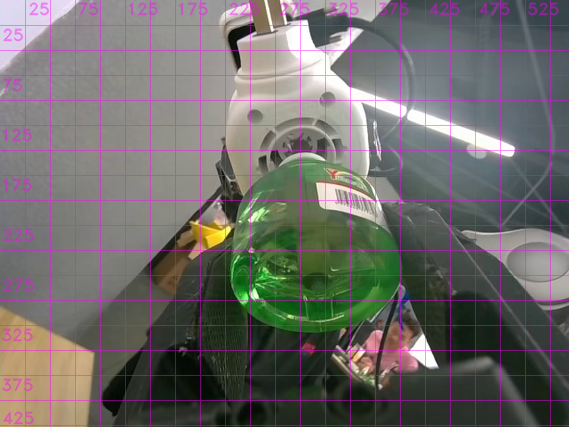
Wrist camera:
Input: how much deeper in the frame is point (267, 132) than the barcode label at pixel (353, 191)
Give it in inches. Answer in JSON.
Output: {"result_in": 1.4}
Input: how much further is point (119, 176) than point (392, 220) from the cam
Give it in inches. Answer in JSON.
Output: {"result_in": 21.4}
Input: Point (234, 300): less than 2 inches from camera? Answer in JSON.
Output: {"result": false}
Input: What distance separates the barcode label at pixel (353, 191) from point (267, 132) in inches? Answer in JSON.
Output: {"result_in": 2.0}
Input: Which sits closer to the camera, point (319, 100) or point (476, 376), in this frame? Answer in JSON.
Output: {"result": "point (476, 376)"}
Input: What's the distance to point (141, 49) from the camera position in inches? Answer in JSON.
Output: {"result_in": 20.7}
